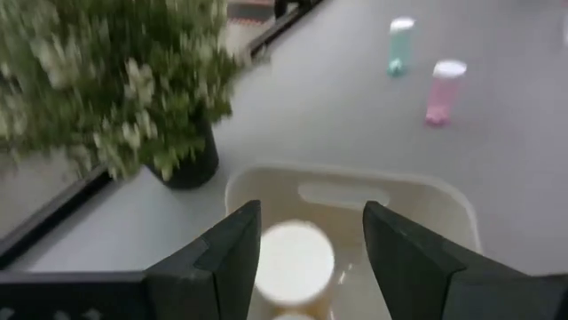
(1) If the column index for the white bottle cap near [293, 261] were accidentally copied from the teal bottle near [400, 44], would it be too small or too large, with columns numbered left to right?
Solution: too large
(2) Someone ordered these by distance from the lens, farthest first: the white bottle cap near [293, 261], then the teal bottle near [400, 44]. Is that wrong or correct?
Solution: wrong
(3) For a time-of-flight sensor at the lens, would the white bottle cap near [293, 261] or the teal bottle near [400, 44] return its echo later? Answer the teal bottle near [400, 44] or the white bottle cap near [293, 261].
Solution: the teal bottle
(4) If the items were listed from top to bottom as they appear in the image, would the teal bottle near [400, 44] come after the white bottle cap near [293, 261]?
Solution: no
(5) When laying out callouts, which side of the teal bottle near [400, 44], left or right, is nearer the gripper?
Solution: left
